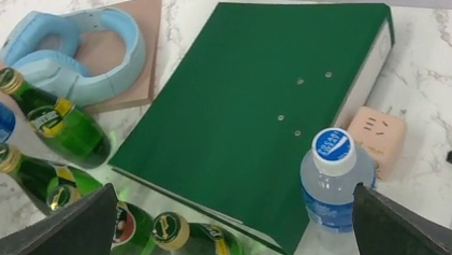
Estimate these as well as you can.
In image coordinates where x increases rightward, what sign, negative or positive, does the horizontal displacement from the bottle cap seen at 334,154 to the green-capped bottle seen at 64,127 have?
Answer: negative
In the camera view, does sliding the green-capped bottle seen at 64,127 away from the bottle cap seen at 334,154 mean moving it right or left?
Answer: left
